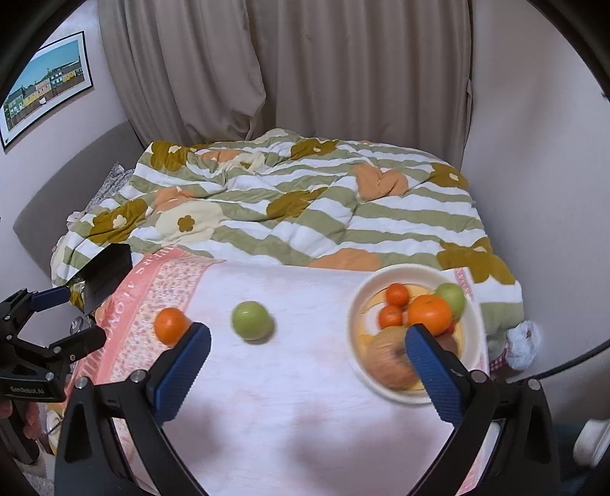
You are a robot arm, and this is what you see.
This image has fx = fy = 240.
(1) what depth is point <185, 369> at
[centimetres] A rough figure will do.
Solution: 8 cm.
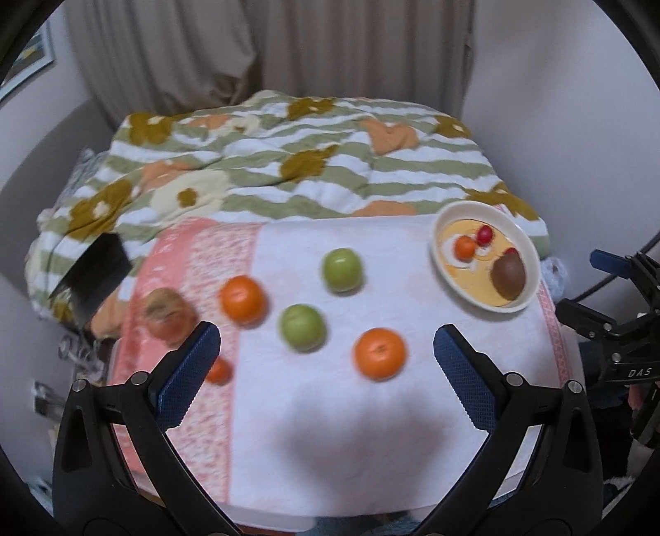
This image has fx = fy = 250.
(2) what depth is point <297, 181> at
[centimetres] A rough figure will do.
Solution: 73 cm.
